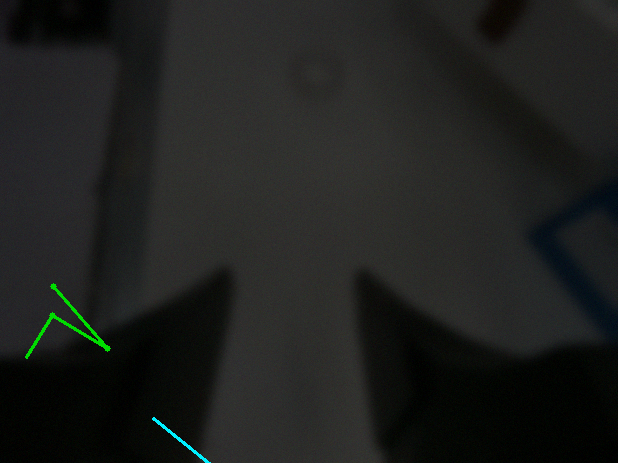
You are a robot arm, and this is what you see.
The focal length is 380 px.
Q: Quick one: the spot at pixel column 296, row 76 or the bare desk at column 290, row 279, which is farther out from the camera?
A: The spot at pixel column 296, row 76
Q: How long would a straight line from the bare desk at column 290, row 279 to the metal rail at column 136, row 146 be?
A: 20.2 centimetres
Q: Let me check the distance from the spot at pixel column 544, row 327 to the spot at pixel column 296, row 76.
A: 31.4 centimetres
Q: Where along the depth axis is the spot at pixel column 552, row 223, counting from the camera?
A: 30.0 centimetres
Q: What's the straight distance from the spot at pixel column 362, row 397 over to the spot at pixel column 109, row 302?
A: 21.5 centimetres
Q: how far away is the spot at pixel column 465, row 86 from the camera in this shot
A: 38.7 centimetres
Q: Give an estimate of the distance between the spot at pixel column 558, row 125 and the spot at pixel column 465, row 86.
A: 13.0 centimetres
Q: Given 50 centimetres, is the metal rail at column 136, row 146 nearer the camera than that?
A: Yes
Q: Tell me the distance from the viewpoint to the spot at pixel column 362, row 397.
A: 28.3 centimetres
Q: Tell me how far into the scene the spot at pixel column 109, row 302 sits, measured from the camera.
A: 30.6 centimetres
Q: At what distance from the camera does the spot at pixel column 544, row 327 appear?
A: 30.5 centimetres
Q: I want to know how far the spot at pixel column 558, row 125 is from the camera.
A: 28.2 centimetres
